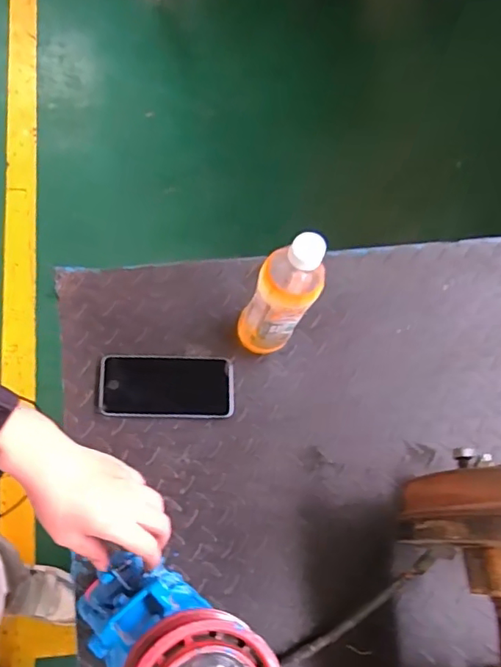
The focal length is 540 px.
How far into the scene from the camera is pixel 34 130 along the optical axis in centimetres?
174.2

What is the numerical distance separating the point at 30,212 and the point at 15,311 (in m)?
0.345

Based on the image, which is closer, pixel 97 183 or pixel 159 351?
pixel 159 351

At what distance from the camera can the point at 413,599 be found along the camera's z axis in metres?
0.653

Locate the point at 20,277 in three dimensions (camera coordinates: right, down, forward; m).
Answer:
(-0.657, -0.157, 1.502)

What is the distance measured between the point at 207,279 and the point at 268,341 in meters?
0.134

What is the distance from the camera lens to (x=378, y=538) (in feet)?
2.149

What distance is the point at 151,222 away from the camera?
177.6 cm

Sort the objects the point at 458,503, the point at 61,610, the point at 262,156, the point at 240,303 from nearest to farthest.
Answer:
the point at 458,503
the point at 240,303
the point at 61,610
the point at 262,156

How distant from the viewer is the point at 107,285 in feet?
2.343

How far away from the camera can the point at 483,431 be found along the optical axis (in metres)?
0.743

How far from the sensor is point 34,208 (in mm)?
1632

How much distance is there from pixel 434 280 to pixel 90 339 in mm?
474

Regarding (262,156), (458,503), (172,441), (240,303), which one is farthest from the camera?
(262,156)

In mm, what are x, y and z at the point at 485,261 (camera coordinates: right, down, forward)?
(318, -93, 830)

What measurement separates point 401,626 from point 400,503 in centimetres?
14.2

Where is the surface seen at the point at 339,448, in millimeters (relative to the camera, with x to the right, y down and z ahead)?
(109, 147, 694)

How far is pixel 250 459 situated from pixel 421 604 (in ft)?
0.864

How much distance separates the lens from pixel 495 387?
771mm

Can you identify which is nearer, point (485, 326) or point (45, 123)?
point (485, 326)

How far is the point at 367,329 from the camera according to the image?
2.522ft

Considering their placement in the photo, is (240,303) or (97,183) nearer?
(240,303)

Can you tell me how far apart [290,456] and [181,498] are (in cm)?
14.6
